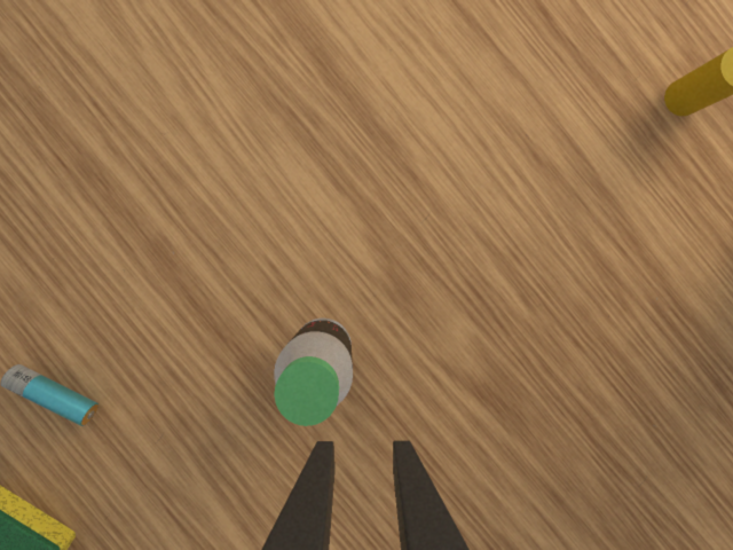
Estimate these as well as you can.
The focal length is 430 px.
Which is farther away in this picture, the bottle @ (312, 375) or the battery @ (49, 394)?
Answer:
battery
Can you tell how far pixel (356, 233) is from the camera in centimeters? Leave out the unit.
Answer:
32.9
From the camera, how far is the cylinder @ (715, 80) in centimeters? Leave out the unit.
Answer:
29.5
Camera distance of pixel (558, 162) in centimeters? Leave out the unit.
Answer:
33.6
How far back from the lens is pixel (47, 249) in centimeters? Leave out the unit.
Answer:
31.9
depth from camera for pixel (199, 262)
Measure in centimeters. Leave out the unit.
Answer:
32.4
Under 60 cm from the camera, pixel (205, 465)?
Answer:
yes
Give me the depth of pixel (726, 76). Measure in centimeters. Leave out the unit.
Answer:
28.9
